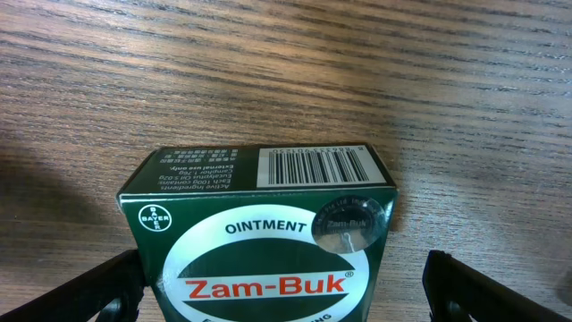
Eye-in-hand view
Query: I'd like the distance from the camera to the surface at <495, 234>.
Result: The surface at <495, 234> sits about 11 centimeters away.
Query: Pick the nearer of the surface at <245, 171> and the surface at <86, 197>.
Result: The surface at <245, 171>, I think.
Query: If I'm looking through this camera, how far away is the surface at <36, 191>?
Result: It's roughly 9 centimeters from the lens.
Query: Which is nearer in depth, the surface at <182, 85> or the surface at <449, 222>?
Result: The surface at <182, 85> is nearer.
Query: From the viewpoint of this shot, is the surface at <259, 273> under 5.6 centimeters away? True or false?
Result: False.
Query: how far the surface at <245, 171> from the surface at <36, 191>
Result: They're about 8 centimeters apart.
